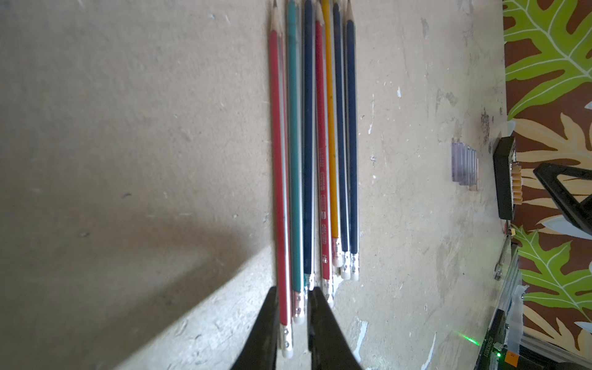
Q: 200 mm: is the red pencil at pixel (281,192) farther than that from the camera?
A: No
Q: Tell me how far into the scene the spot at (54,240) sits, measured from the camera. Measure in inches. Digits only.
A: 2.7
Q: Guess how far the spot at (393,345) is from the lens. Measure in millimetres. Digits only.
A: 201
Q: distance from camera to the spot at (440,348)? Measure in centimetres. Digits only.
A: 27.2
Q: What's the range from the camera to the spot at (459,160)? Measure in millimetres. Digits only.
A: 280
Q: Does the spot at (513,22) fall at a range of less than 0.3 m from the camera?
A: No
